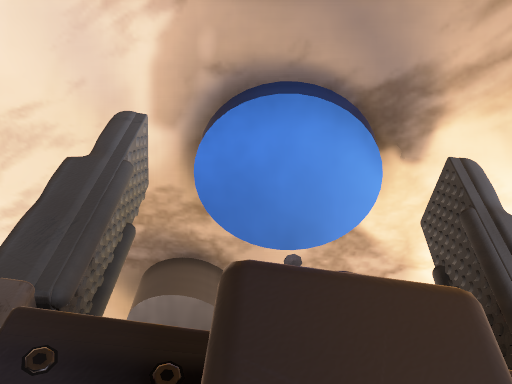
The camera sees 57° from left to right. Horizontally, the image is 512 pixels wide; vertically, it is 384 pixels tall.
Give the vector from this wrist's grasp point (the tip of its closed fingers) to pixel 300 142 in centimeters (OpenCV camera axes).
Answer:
(0.3, -1.0, 0.5)

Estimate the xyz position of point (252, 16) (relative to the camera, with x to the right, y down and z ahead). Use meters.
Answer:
(-0.001, -0.055, 0.149)

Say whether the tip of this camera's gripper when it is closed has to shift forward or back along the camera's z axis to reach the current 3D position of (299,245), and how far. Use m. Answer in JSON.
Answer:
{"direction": "forward", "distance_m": 0.033}

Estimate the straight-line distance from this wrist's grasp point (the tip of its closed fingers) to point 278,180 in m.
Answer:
0.016

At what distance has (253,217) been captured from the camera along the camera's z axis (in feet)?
0.602

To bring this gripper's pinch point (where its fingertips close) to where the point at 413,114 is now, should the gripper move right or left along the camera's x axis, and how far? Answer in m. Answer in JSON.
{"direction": "right", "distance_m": 0.043}

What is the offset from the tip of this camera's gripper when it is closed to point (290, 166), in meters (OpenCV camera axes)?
(0.000, -0.002, 0.011)

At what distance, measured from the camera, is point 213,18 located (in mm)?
150

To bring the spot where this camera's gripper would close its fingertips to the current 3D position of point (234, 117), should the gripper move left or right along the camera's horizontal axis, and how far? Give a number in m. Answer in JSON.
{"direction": "left", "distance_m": 0.019}

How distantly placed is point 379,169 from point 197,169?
65mm

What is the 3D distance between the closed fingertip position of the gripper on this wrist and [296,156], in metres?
0.010

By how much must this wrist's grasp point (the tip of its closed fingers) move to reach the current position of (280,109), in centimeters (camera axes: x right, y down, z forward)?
(-0.4, -2.0, -0.2)

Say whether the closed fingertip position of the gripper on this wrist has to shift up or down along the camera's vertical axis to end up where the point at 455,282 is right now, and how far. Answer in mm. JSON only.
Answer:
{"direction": "down", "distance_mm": 32}

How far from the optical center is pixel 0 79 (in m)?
0.167

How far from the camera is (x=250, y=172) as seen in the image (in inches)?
6.74

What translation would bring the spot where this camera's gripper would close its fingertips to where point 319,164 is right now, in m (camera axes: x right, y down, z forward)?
(0.011, -0.003, 0.010)

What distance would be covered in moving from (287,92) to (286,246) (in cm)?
6.6

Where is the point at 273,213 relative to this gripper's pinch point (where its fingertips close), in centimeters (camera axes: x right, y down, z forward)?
(-0.5, 1.5, 2.4)

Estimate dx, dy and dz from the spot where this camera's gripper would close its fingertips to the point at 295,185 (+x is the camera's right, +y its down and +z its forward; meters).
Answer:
(0.003, 0.005, 0.016)

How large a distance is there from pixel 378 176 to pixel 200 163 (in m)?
0.064
